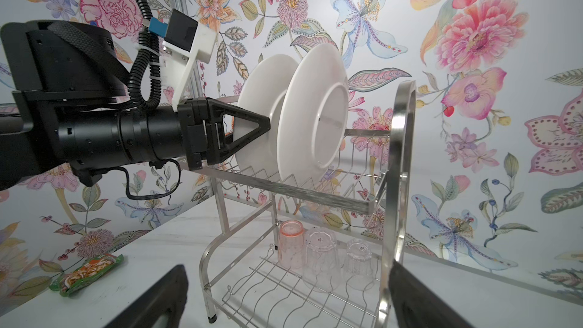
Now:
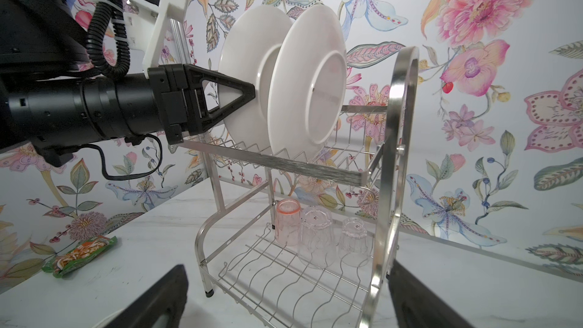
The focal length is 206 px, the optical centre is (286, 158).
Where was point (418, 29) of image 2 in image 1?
[417, 56]
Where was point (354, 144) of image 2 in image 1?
[358, 165]
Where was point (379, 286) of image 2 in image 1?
[386, 311]
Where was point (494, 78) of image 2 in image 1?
[493, 103]
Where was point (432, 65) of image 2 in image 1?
[433, 89]
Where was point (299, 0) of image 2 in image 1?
[304, 29]
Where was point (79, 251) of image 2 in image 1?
[86, 270]
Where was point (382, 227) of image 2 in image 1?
[388, 250]
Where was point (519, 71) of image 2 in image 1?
[517, 96]
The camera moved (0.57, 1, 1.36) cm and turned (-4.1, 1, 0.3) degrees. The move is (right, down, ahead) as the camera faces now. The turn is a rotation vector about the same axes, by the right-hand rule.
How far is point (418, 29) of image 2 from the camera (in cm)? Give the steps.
In image 1: (417, 56)
Lens distortion: small, but non-square pixels can throw off triangulation
Estimated depth ~ 44.4 cm
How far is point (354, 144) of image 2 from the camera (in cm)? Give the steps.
In image 1: (358, 165)
Lens distortion: small
Corrected for the turn = (358, 165) rotated by (4.1, -1, -0.3) degrees = (354, 150)
Disparity in y = 150 - 144 = 6 px, too small to triangulate
Estimated depth ~ 61.1 cm
